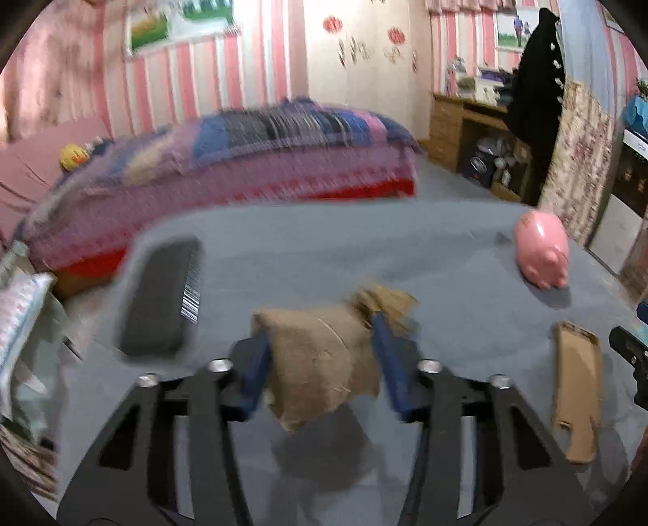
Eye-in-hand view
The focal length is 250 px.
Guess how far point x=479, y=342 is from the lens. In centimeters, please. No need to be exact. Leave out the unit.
18
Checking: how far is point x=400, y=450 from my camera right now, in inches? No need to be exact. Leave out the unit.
5
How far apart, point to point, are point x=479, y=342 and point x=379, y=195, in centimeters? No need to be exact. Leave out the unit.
111
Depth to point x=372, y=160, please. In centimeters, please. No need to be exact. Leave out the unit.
108
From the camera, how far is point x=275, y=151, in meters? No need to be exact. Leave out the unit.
0.91
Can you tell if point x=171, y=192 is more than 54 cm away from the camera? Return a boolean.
True
